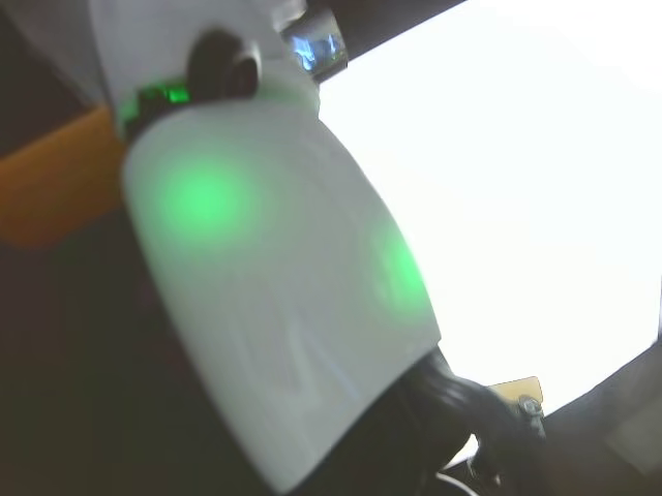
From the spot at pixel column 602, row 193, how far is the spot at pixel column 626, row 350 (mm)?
335 mm
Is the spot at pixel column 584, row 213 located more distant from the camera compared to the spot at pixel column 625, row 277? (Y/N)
N
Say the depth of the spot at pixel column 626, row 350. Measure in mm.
584 mm
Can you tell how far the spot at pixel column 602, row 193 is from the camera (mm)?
417 mm
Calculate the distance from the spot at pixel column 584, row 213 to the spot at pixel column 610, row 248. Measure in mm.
94 mm
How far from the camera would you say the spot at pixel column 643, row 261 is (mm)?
502 mm
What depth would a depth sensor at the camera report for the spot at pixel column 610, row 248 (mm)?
470 mm
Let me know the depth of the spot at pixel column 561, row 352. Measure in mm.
531 mm
